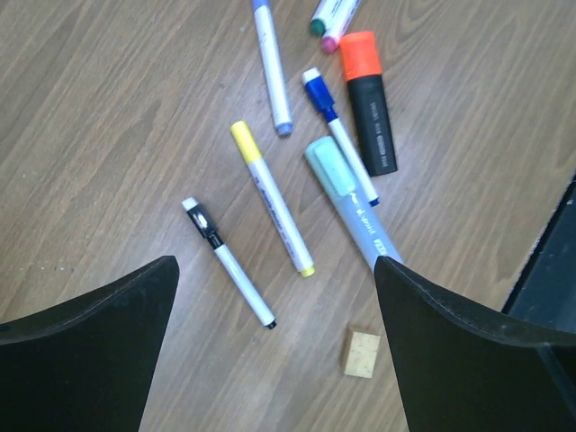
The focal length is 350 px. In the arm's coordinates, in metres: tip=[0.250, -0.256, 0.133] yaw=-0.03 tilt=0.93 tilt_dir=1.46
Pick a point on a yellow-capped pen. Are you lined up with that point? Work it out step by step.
Yellow-capped pen: at (272, 200)
Where the gripper would land if it went straight down: (265, 253)
Offset right in the picture ≈ 0.005 m
Offset up in the picture ≈ 0.039 m
Picture right, in the arm's axes = (cos(yaw), sin(yaw)) = (cos(-0.03), sin(-0.03)) = (1.000, -0.030)
Picture up, in the arm's axes = (-sin(yaw), cos(yaw)) = (0.030, 1.000)
Move = offset right · picture right + offset up · picture up = 0.005 · (1.000, -0.030) + 0.039 · (0.030, 1.000) = (0.006, 0.039) m
New position = tip + move = (0.250, -0.256) + (0.006, 0.039) = (0.256, -0.217) m
Distance to move = √(0.006² + 0.039²) = 0.039 m
Lined up (within 0.02 m)? 0.039 ≥ 0.02, so no
